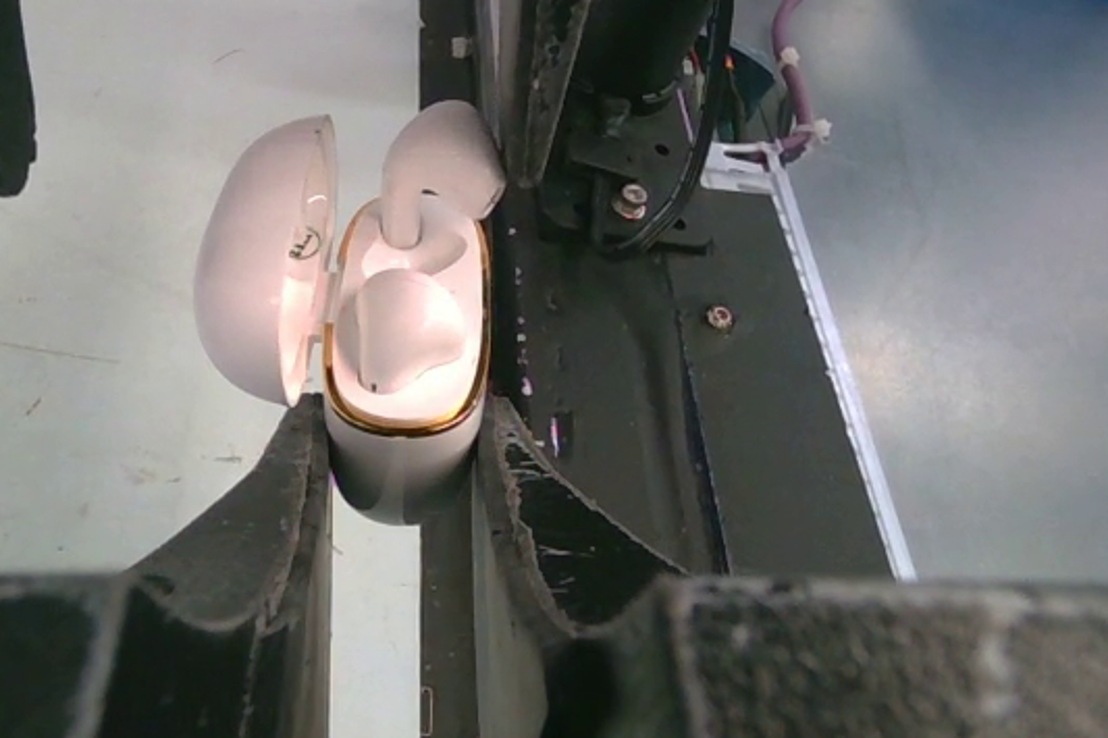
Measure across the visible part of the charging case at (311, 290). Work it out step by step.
Real span ≈ 4.3 cm
Endpoints: (211, 220), (481, 410)
Span in the image = √((481 - 211)² + (410 - 220)²) = 330 px
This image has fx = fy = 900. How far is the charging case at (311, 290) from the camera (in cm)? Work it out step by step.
Depth = focal length · real span / span in the image = 900 · 4.3 / 330 = 11.7 cm
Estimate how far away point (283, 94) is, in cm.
35.4
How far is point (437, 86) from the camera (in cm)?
38.2
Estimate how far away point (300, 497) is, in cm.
10.1
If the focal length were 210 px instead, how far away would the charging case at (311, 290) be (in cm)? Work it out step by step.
Depth = focal length · real span / span in the image = 210 · 4.3 / 330 = 2.7 cm
